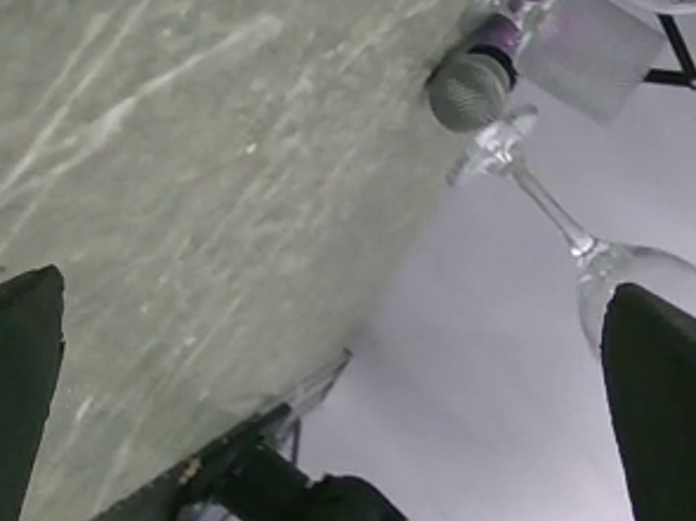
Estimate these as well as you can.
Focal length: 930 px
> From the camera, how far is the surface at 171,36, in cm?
The surface at 171,36 sits about 28.5 centimetres away.
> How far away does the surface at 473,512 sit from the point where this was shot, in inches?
Looks like 41.2 inches.
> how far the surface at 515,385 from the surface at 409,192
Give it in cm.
Roughly 32.5 centimetres in a straight line.
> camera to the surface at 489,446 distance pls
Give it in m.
1.031 metres or so.
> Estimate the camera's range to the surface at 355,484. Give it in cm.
Maybe 76.9 centimetres.
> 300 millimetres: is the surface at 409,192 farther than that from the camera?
Yep
